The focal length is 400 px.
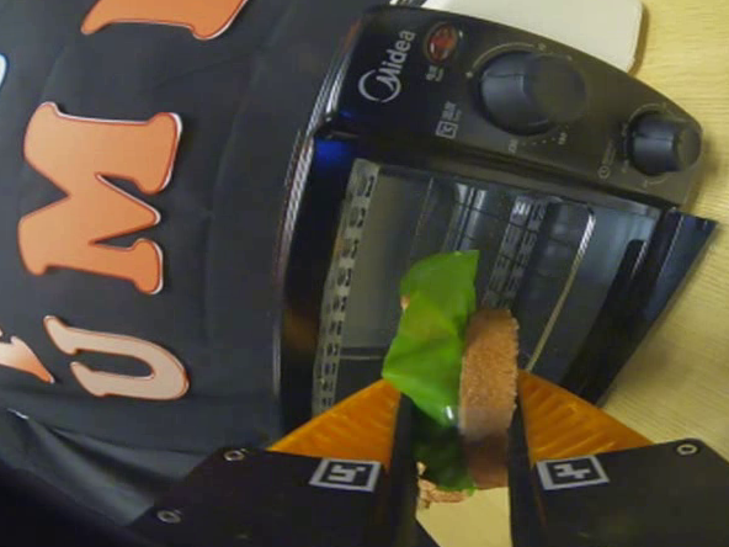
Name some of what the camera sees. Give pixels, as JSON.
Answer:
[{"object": "green-leafed brown sandwich", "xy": [468, 368]}]

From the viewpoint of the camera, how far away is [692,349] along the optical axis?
0.154 meters

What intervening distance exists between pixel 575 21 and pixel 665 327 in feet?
0.734

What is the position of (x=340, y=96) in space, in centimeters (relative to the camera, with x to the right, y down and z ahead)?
(-1.0, -6.2, 11.5)

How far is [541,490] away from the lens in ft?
0.213

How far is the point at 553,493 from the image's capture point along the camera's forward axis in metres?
0.063

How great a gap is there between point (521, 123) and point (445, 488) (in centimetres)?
14.4

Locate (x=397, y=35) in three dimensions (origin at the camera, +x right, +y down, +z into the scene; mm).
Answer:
(6, -88, 109)

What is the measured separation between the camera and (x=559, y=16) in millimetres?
178

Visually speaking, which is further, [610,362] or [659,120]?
[610,362]

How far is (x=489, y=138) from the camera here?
4.85 inches

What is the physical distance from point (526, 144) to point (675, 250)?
4.29 inches

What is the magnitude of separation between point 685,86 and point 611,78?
3.97 inches

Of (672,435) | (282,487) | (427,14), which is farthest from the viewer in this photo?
(672,435)

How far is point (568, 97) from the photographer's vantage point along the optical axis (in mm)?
108

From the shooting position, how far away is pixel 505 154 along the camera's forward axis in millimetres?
126

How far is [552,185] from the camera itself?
141mm

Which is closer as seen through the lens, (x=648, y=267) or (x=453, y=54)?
(x=453, y=54)
